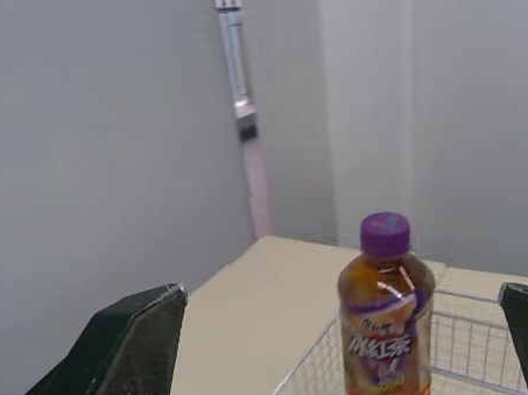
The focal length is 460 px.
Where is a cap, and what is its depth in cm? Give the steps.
Position in the image: (385, 230)
Edges: (360, 235), (409, 235)
Apparent span = 409 - 360 = 49 px
Actual span ≈ 2.7 cm
Distance from the camera = focal length × actual span / apparent span = 460 × 2.7 / 49 = 25.3 cm
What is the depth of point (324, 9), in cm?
78.2
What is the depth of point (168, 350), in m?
0.09
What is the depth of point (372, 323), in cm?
27.2
